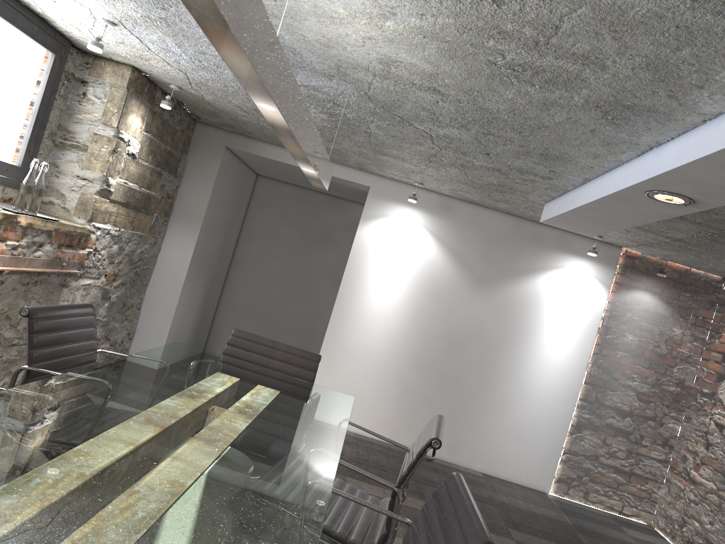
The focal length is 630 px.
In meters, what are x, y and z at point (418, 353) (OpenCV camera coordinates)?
(0.47, 0.68, 5.30)

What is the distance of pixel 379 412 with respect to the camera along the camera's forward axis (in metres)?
5.30

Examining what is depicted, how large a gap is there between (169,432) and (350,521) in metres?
0.83

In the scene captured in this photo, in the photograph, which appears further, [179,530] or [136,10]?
[136,10]

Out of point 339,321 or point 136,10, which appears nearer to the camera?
point 136,10

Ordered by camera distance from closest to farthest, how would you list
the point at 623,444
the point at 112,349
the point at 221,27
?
the point at 221,27, the point at 623,444, the point at 112,349

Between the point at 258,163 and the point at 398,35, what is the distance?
3820mm

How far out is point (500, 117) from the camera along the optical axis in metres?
2.85

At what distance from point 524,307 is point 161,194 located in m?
3.13

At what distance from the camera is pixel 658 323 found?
13.7 ft

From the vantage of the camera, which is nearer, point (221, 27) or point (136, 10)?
point (221, 27)

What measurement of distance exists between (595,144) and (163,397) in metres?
2.11

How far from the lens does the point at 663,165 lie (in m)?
2.50

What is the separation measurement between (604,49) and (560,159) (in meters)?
1.36

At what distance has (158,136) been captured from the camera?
4.67 m

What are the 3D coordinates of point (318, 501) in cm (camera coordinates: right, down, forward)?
(-11, 57, 155)

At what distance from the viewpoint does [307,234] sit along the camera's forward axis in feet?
22.1

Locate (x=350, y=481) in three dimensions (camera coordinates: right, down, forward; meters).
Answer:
(-0.08, 1.34, 4.03)

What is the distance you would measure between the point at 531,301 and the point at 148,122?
10.9 ft

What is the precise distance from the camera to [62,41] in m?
3.80

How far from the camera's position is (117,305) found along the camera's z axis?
15.8 feet

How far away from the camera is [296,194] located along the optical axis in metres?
6.74

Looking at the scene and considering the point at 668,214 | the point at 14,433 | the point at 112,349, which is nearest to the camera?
the point at 14,433
